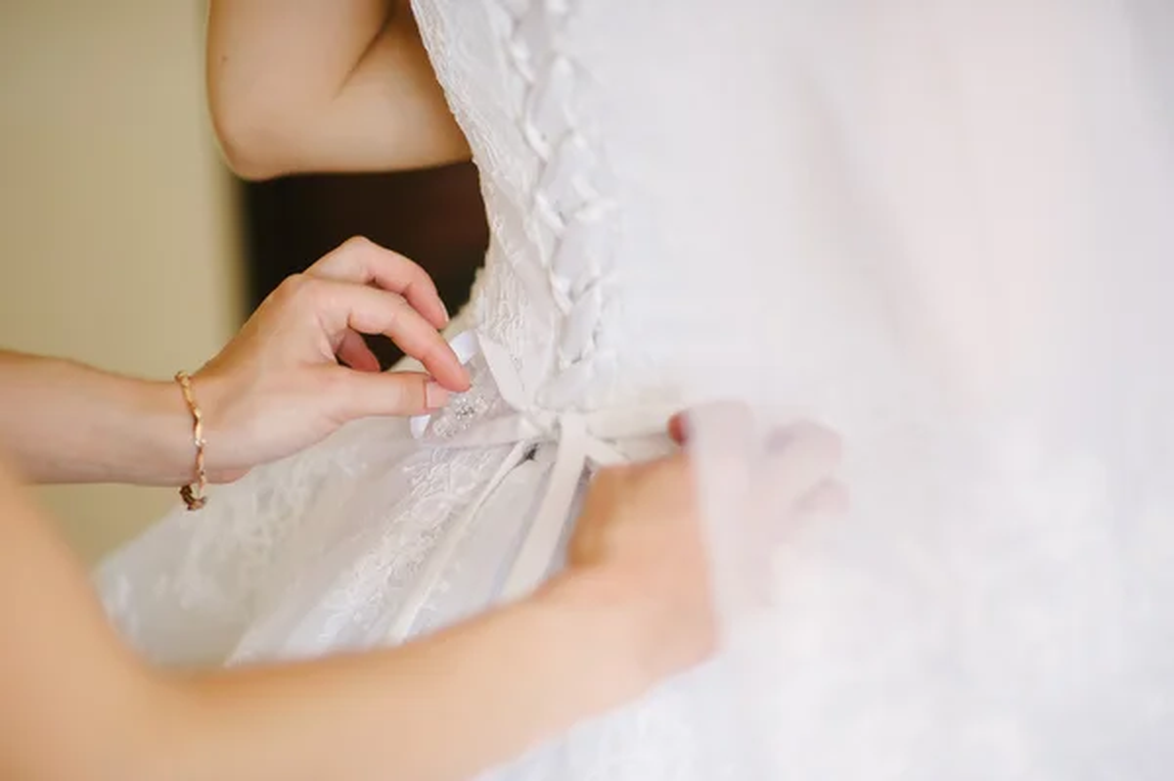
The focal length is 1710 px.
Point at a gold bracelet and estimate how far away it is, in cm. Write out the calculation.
Pixel: (196, 439)
Opposite edges: (186, 372), (198, 507)
Size in the image = sqrt((198 - 186)^2 + (507 - 372)^2) = 136 px
Physical size ≈ 6.3 cm
Distance = focal length * physical size / size in the image = 1710 * 6.3 / 136 = 79.2 cm
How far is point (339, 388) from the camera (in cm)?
75.1
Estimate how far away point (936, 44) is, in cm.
64.3
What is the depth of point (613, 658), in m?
0.623
